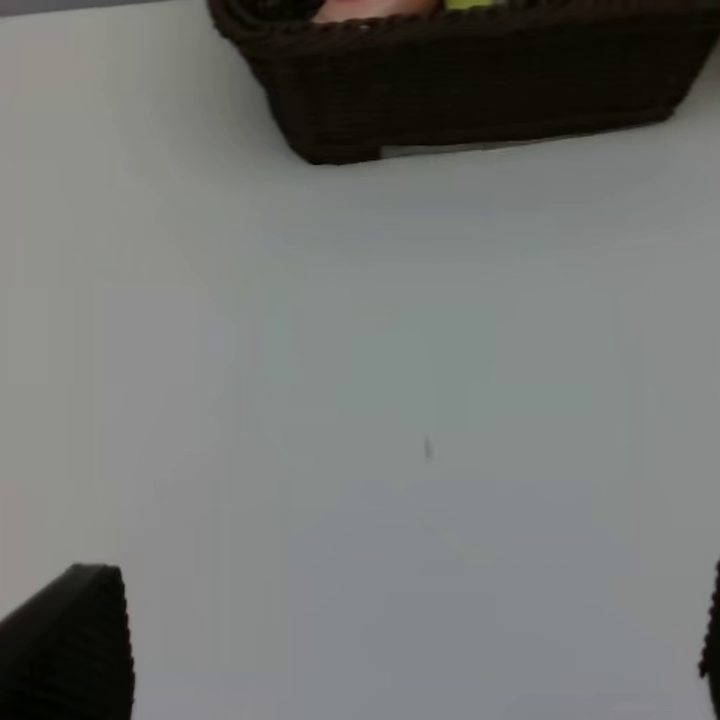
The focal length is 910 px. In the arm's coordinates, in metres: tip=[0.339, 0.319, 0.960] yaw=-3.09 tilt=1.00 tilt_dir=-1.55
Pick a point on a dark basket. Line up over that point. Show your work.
Dark basket: pixel (476, 90)
Spot straight below the gripper: below the picture
Offset right in the picture ≈ 0.055 m
Offset up in the picture ≈ 0.356 m
Picture right, in the arm's axes = (cos(yaw), sin(yaw)) = (cos(-3.09), sin(-3.09)) = (-0.999, -0.052)
Picture up, in the arm's axes = (-sin(yaw), cos(yaw)) = (0.052, -0.999)
Move = offset right × picture right + offset up × picture up = 0.055 × (-0.999, -0.052) + 0.356 × (0.052, -0.999) = (-0.036, -0.359) m
Goal = tip + move = (0.339, 0.319) + (-0.036, -0.359) = (0.303, -0.040) m
Distance to move = √((-0.036)² + (-0.359)²) = 0.361 m
Lined up to begin with (within 0.02 m)? 0.361 ≥ 0.02, so no
